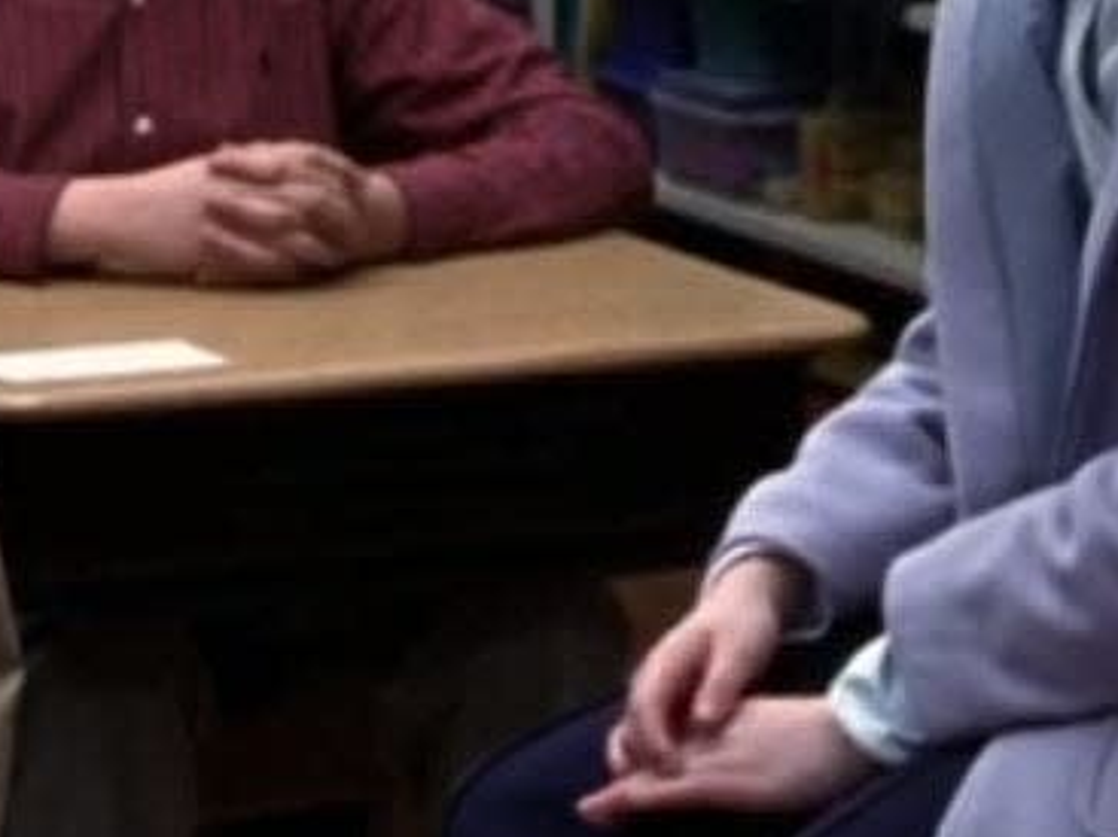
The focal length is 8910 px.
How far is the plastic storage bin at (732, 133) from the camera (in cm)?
982.2
